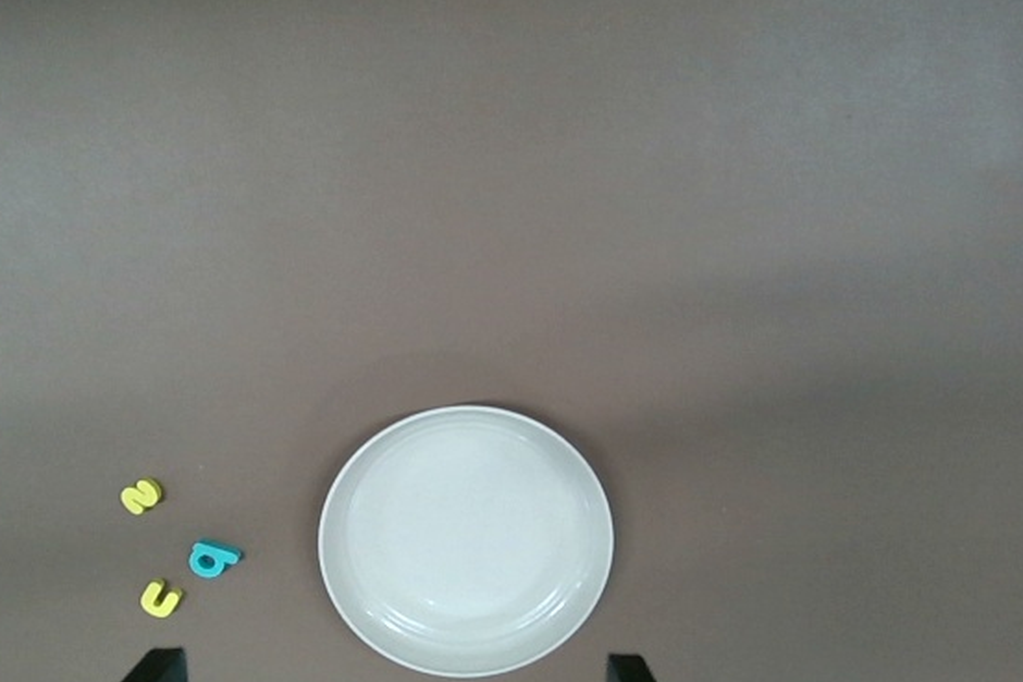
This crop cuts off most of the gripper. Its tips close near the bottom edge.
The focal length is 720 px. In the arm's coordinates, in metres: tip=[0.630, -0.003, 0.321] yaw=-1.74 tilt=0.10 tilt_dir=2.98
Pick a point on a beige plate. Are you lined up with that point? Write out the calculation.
Beige plate: at (467, 540)
Spot straight below the gripper: (428, 394)
Offset right in the image ~ 0.025 m
Offset up in the image ~ -0.104 m
Image right, in the arm's axes = (cos(yaw), sin(yaw)) = (cos(-1.74), sin(-1.74)) = (-0.168, -0.986)
Image up, in the arm's axes = (-sin(yaw), cos(yaw)) = (0.986, -0.168)
Move = offset right * image right + offset up * image up = 0.025 * (-0.168, -0.986) + (-0.104) * (0.986, -0.168) = (-0.107, -0.007) m
Target = tip + move = (0.630, -0.003) + (-0.107, -0.007) = (0.523, -0.010) m
Distance to move = sqrt((-0.107)**2 + (-0.007)**2) = 0.107 m
Lined up (within 0.02 m)? 0.107 >= 0.02, so no
